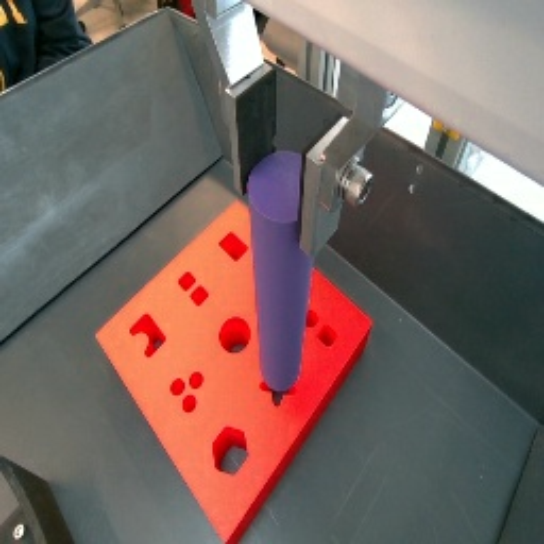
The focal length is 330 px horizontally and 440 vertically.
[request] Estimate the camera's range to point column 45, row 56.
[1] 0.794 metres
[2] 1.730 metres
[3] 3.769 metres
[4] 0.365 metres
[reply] 1
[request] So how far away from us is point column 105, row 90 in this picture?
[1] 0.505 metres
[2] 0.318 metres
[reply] 1
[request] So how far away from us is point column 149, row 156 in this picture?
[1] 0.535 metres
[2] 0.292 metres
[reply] 1
